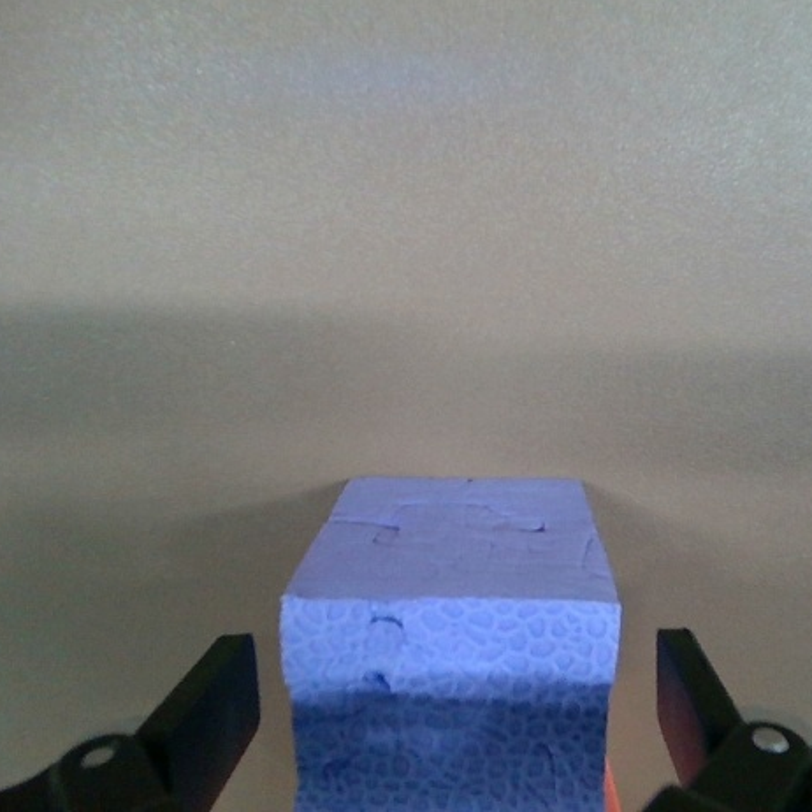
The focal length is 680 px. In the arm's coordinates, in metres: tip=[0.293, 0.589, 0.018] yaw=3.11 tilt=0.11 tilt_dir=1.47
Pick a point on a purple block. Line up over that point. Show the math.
Purple block: at (449, 645)
Going straight down, the gripper lands at: (460, 640)
Error right in the picture ≈ 0.001 m
Error up in the picture ≈ 0.023 m
Picture right, in the arm's axes = (cos(yaw), sin(yaw)) = (cos(3.11), sin(3.11)) = (-1.000, 0.032)
Picture up, in the arm's axes = (-sin(yaw), cos(yaw)) = (-0.032, -1.000)
Move = error right × picture right + error up × picture up = 0.001 × (-1.000, 0.032) + 0.023 × (-0.032, -1.000) = (-0.002, -0.023) m
Target = tip + move = (0.293, 0.589) + (-0.002, -0.023) = (0.291, 0.566) m
Distance to move = √((-0.002)² + (-0.023)²) = 0.023 m
Lined up already (within 0.02 m)? 0.023 ≥ 0.02, so no
